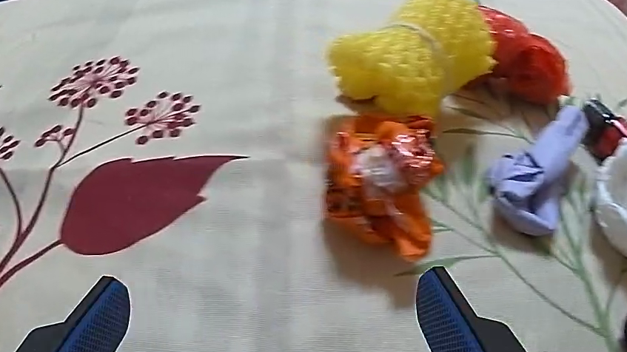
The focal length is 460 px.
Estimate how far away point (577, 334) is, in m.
0.134
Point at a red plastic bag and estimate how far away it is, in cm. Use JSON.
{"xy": [530, 63], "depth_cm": 21.0}
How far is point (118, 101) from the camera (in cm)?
25.4
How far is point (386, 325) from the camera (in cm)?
14.8
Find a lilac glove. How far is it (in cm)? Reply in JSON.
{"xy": [525, 180], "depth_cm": 16.7}
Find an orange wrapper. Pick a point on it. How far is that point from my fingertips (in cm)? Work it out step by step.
Where the fingertips would meet: at (266, 280), depth ≈ 13.1 cm
Orange wrapper: at (382, 160), depth ≈ 15.4 cm
Ahead = object depth − fingertip depth = 15.4 − 13.1 = 2.3 cm
Right of the fingertips ≈ 4.0 cm
Down from the fingertips ≈ -3.5 cm
Distance = √(ahead² + right² + down²) = √(2.3² + 4.0² + (-3.5)²) = 5.8 cm
